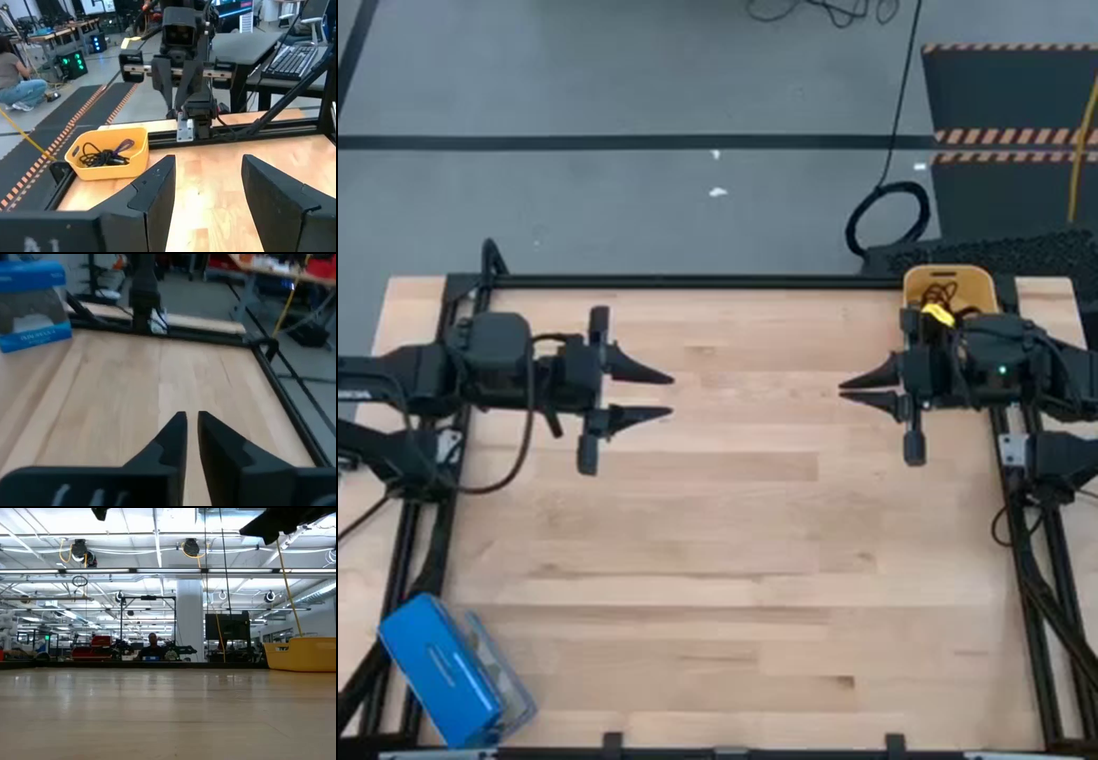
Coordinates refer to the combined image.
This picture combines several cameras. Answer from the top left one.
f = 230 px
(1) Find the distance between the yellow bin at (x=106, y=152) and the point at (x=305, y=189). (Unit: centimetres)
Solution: 60
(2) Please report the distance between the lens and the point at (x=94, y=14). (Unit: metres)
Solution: 5.40
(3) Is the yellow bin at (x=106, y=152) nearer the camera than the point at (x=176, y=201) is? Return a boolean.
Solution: False
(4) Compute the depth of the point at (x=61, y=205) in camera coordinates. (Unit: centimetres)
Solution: 56
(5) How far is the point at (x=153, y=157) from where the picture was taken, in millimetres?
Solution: 663
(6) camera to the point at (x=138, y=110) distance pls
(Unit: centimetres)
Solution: 296
